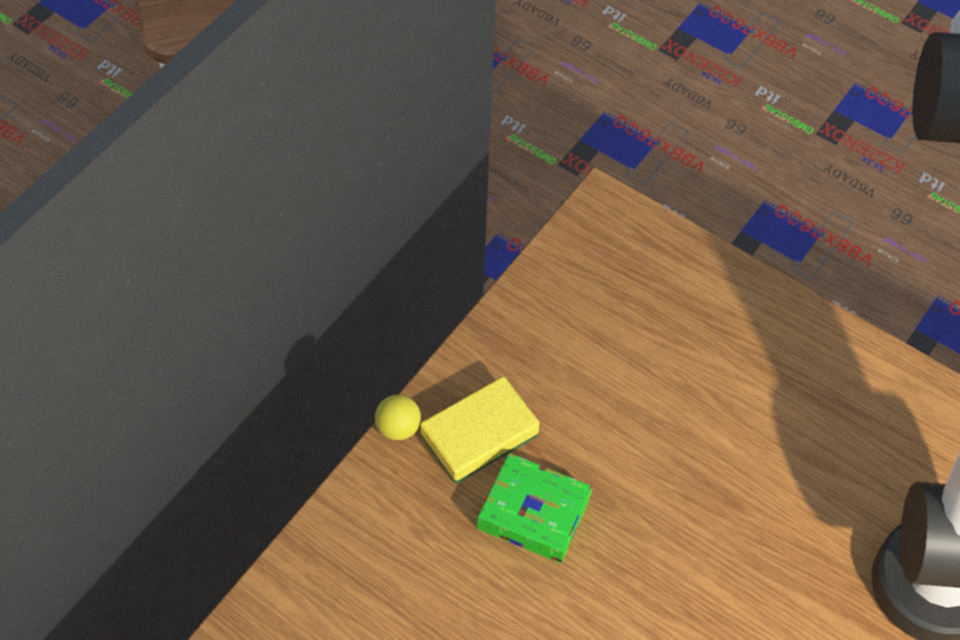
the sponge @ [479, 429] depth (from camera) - 1.41 m
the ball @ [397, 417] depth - 1.40 m
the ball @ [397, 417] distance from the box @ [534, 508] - 0.15 m
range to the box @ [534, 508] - 1.37 m
